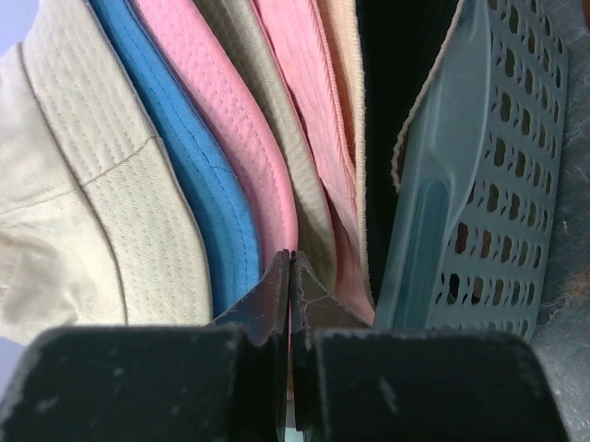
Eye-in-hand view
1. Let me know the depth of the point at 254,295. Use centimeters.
About 9.8 centimeters.
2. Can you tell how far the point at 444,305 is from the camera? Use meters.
Looks like 0.147 meters.
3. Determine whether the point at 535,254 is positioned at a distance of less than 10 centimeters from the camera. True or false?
False.
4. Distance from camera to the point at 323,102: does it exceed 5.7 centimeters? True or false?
True.
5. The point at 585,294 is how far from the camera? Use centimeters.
Maybe 21.0 centimeters.
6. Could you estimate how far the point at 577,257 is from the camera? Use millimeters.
It's about 216 millimeters away.
